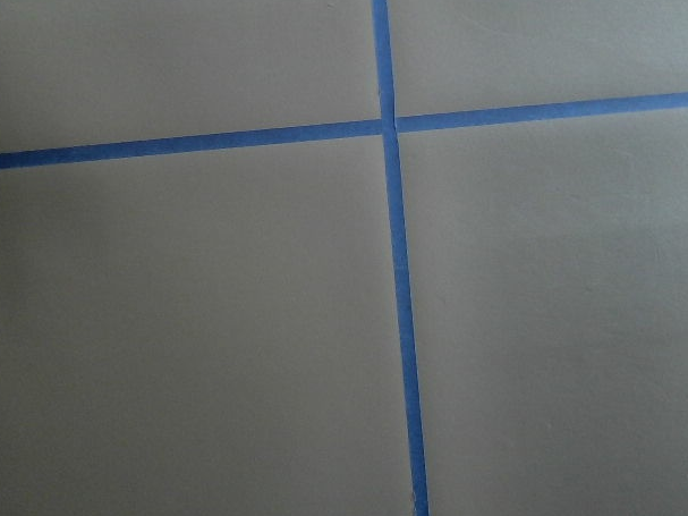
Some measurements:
<question>How far off is the surface at (x=374, y=56) from whoever took this picture? Report lengths in mm.</question>
<answer>338 millimetres</answer>
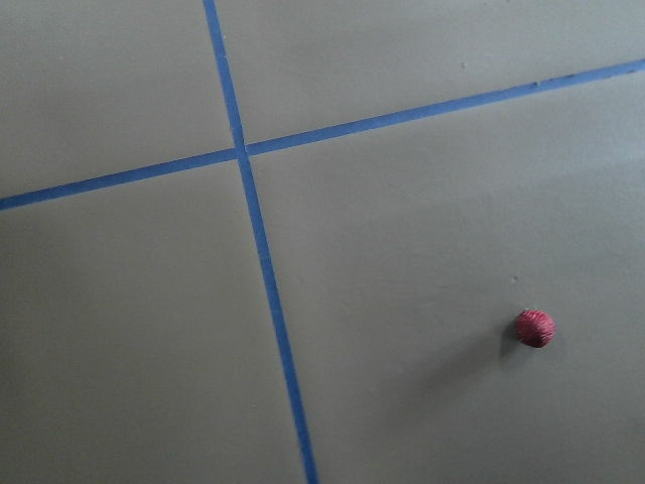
<question>How far off is the surface at (x=363, y=243) from whoever took this picture? Report lengths in mm.</question>
<answer>400 millimetres</answer>
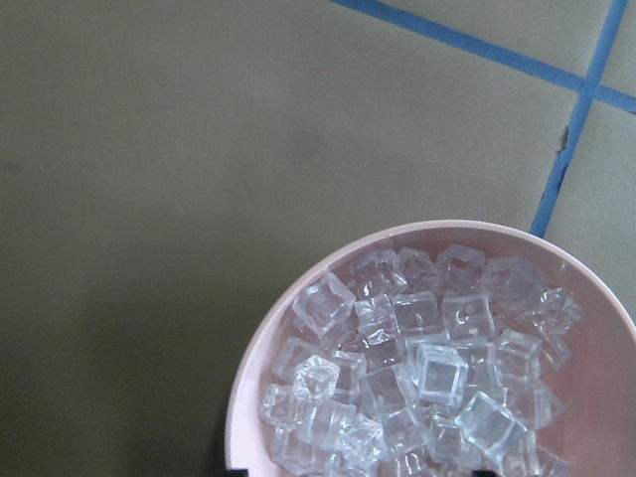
<question>How far off is the surface at (x=328, y=171) from whoever took this picture? Report lengths in mm.</question>
<answer>302 millimetres</answer>
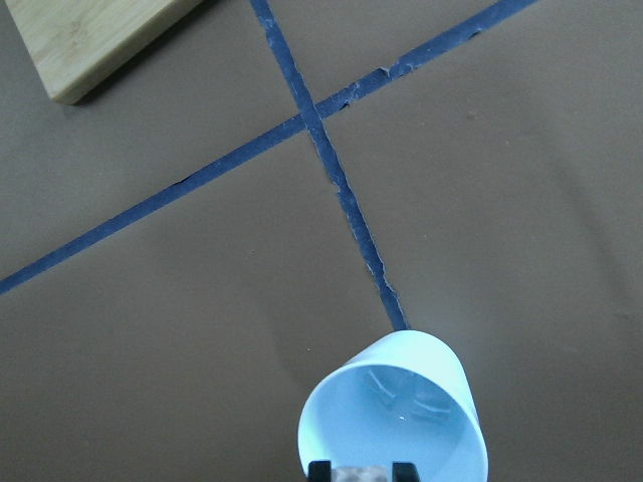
<question>How far off is the surface at (x=177, y=304) from whoever took this picture? Report lengths in mm.</question>
<answer>311 millimetres</answer>
